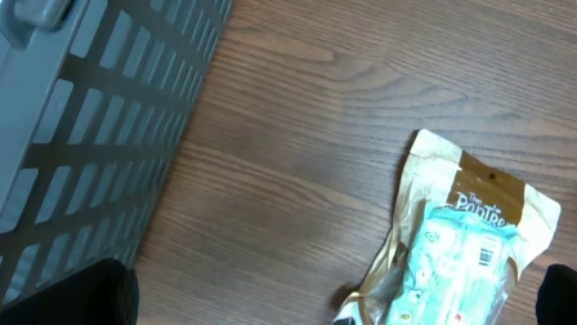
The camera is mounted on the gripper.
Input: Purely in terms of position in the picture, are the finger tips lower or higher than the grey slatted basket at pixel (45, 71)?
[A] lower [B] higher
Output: [A] lower
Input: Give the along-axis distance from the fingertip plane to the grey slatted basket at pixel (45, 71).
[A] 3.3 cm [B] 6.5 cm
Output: [B] 6.5 cm
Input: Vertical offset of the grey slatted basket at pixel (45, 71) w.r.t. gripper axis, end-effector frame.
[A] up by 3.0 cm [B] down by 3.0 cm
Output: [A] up by 3.0 cm
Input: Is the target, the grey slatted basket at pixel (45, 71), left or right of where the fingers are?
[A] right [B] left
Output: [B] left
